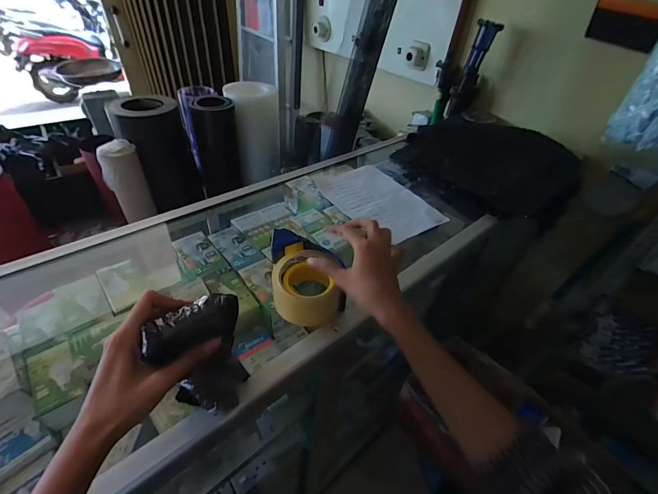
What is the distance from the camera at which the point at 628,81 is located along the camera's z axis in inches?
32.88

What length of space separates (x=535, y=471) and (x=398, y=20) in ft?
4.78

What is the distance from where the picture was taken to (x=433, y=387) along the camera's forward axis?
1.060 ft

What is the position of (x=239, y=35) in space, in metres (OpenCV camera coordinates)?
(-0.551, -1.306, 1.968)

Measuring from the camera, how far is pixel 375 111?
61.87 inches

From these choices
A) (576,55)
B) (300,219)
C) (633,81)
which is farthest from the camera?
(576,55)

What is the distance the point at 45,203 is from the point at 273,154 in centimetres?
100.6

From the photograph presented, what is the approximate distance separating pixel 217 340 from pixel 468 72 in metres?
1.22

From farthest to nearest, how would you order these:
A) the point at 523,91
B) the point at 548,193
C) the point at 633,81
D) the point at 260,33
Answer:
the point at 260,33, the point at 523,91, the point at 633,81, the point at 548,193

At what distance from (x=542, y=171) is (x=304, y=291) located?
658 mm

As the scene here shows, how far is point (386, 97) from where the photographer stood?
1.48 meters

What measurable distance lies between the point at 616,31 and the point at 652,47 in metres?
0.11

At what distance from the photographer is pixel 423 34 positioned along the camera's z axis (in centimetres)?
119.3

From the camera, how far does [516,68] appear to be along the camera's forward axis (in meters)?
1.07

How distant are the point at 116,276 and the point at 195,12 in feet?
7.68

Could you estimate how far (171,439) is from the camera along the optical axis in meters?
0.32

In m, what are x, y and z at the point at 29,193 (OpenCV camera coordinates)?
(-1.232, -0.221, 1.310)

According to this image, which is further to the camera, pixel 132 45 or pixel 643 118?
pixel 132 45

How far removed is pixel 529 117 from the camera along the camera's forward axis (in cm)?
114.2

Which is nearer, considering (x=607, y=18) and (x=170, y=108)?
(x=607, y=18)

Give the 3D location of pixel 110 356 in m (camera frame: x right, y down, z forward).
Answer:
(-0.174, 0.088, 0.255)

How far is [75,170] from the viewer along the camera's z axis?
1.41 meters

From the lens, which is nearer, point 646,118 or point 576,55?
point 646,118
